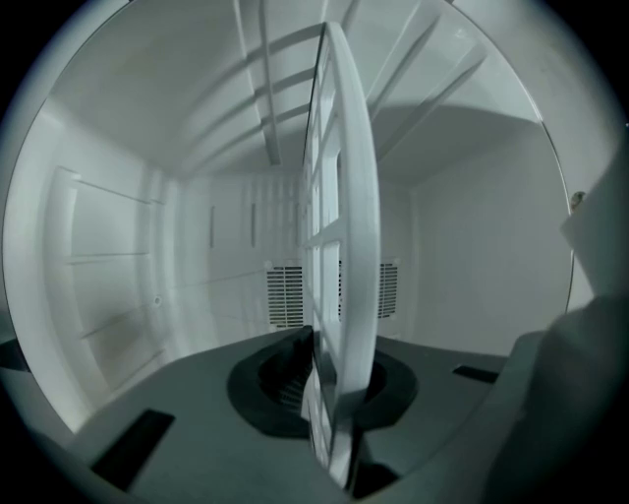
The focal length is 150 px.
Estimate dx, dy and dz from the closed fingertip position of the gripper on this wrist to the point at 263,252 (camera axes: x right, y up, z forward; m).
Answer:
(-0.075, 0.054, 0.077)

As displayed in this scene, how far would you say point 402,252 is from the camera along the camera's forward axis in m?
0.212

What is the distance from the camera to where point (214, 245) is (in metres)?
0.178

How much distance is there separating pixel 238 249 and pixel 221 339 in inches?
5.43

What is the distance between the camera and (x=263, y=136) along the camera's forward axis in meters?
0.116

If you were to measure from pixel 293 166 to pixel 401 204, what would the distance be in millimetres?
172

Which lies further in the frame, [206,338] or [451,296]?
[206,338]

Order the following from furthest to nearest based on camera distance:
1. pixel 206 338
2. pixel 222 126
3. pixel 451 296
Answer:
1. pixel 206 338
2. pixel 451 296
3. pixel 222 126

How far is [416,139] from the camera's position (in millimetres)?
108

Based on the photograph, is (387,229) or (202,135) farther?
(387,229)

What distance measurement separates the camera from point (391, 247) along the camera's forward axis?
0.684 ft

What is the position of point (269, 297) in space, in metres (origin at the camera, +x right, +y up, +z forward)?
(-0.061, -0.060, 0.189)

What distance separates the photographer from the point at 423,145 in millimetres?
114

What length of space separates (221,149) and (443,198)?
10.86 inches

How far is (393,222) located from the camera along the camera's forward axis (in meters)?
0.208

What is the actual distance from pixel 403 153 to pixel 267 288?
233 mm

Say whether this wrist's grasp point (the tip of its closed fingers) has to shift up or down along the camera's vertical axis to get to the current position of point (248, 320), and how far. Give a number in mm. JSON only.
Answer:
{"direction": "down", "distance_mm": 41}

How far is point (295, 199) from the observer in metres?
0.188

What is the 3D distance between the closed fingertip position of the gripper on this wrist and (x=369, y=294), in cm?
7.8

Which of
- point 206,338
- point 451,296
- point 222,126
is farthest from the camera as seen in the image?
point 206,338

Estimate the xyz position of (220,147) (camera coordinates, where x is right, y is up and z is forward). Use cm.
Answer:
(-9.8, 10.9, 11.9)

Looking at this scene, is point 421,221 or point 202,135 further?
point 421,221

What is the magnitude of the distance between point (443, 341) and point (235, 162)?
1.179ft

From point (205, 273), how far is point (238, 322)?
0.082 metres

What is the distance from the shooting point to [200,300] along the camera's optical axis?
0.576 feet

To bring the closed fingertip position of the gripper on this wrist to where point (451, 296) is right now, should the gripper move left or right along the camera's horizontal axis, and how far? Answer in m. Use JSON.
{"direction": "right", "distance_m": 0.169}

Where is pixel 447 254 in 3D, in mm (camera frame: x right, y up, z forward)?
(174, -2, 158)
